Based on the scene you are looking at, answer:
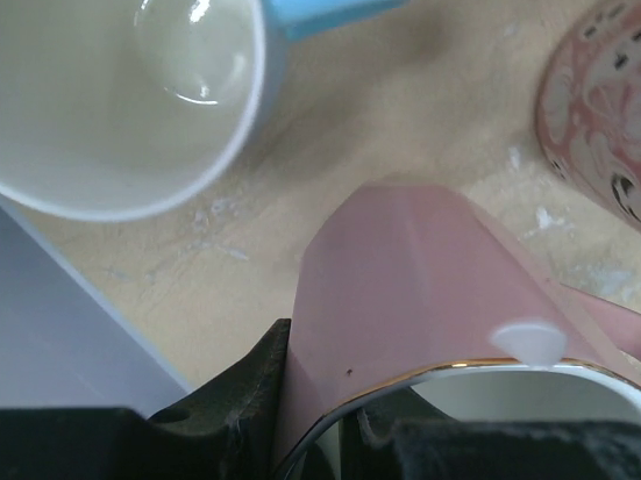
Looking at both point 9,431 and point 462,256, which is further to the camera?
point 462,256

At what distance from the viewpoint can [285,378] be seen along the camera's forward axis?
9.3cm

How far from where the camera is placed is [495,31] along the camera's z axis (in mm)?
184

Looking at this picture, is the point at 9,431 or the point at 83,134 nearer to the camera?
the point at 9,431

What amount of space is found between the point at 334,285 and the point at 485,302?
0.042m

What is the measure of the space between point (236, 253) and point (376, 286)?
5.38 inches

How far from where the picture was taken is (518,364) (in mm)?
75

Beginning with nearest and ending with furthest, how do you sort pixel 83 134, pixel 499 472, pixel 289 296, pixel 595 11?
pixel 499 472 < pixel 83 134 < pixel 595 11 < pixel 289 296

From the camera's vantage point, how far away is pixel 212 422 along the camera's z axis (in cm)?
6.9

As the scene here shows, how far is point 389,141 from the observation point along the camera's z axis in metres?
0.204

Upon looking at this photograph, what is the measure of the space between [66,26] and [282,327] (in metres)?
0.116

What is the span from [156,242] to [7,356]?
0.300 ft

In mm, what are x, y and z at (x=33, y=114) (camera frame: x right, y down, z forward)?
(-77, -33, 124)

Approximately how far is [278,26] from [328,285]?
2.51 inches

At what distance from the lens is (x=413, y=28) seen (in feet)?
0.607

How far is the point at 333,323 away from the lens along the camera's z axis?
0.103 metres

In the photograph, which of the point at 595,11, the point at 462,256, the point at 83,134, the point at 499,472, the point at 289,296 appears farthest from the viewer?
the point at 289,296

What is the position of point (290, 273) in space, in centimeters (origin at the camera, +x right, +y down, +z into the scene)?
(-1.5, 1.7, 23.3)

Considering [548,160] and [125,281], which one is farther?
[125,281]

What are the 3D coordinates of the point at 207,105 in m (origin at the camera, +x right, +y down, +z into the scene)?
(-0.049, -0.058, 0.200)

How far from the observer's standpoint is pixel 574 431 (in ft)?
0.105

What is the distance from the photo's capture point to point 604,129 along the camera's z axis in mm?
139

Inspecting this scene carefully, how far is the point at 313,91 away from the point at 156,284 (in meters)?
0.128
